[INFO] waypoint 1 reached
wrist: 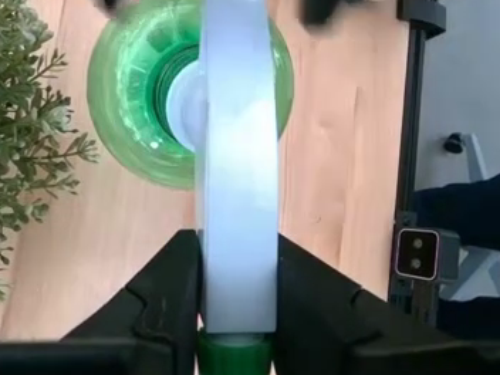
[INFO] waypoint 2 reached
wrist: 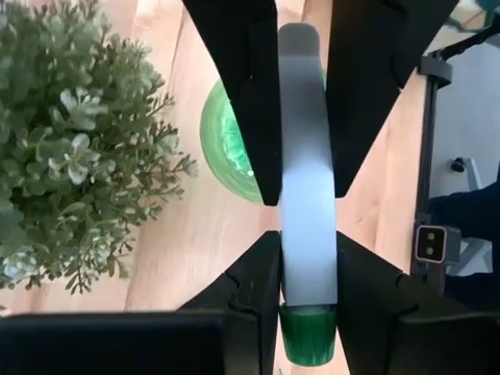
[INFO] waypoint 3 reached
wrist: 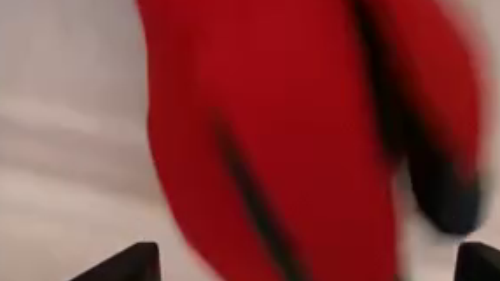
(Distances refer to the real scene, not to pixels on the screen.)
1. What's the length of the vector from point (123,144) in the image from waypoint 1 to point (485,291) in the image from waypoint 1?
62 inches
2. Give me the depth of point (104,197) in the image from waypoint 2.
7 inches
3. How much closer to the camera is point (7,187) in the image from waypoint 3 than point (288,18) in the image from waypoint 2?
9 inches
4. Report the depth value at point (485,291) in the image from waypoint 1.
60 inches
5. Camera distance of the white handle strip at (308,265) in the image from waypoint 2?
3 inches
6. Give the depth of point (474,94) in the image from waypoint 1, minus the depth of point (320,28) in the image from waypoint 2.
51 inches
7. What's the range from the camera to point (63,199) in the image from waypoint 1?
13 inches
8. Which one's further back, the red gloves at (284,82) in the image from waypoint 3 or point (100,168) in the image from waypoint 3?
Point (100,168) in the image from waypoint 3
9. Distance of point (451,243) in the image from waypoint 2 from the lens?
15 inches
